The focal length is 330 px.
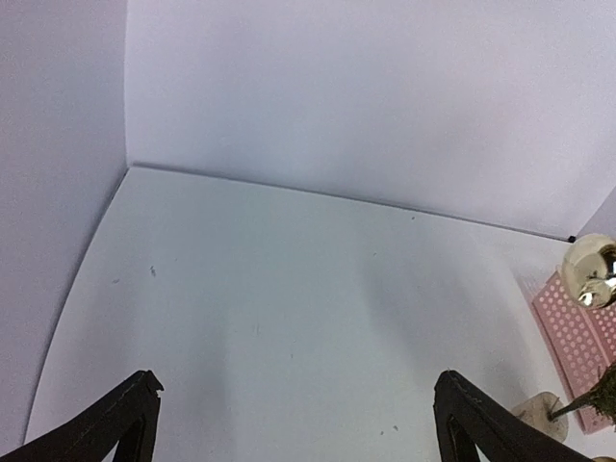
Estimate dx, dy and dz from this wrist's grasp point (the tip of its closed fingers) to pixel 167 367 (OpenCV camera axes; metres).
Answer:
(-0.126, 0.084, 0.186)

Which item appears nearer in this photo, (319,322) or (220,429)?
(220,429)

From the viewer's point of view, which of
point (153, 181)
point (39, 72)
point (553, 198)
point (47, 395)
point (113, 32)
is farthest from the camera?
point (553, 198)

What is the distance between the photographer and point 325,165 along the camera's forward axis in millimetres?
526

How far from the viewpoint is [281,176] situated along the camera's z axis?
53.4 cm

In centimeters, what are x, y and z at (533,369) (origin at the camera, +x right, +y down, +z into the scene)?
(34.9, 21.4, 36.9)

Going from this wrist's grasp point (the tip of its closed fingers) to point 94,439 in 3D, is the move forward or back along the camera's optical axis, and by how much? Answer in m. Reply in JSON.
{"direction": "back", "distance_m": 0.037}

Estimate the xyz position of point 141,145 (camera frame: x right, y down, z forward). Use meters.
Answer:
(-0.248, -0.125, 0.463)

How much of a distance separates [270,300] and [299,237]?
11.5 centimetres

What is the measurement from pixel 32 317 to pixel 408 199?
0.59 m

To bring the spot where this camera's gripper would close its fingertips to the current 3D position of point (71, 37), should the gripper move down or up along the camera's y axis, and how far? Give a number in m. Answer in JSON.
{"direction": "up", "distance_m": 0.225}

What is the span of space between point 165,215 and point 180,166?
0.381ft

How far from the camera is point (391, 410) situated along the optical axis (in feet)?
0.97

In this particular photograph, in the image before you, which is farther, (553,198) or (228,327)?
(553,198)

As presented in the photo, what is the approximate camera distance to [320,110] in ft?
1.50

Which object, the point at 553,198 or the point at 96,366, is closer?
the point at 96,366

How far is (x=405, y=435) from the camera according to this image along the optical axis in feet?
0.91

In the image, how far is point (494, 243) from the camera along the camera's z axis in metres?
0.57

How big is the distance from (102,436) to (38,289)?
0.26 metres

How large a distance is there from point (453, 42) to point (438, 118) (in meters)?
0.13

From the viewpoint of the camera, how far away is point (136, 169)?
18.36 inches

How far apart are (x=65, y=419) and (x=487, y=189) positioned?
73.9 cm

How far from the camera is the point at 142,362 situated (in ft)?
0.90

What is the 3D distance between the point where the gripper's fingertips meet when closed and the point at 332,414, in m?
0.23

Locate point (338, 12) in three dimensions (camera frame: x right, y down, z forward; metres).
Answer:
(0.050, -0.273, 0.360)

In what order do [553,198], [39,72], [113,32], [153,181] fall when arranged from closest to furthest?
[39,72]
[113,32]
[153,181]
[553,198]

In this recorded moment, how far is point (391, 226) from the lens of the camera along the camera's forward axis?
1.719ft
